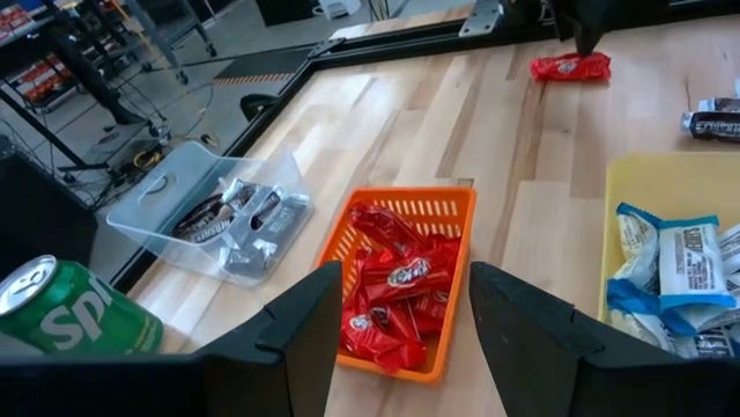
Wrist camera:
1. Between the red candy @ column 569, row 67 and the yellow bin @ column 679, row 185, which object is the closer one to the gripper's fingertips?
yellow bin
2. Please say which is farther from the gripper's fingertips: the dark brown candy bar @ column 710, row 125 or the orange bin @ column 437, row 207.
dark brown candy bar
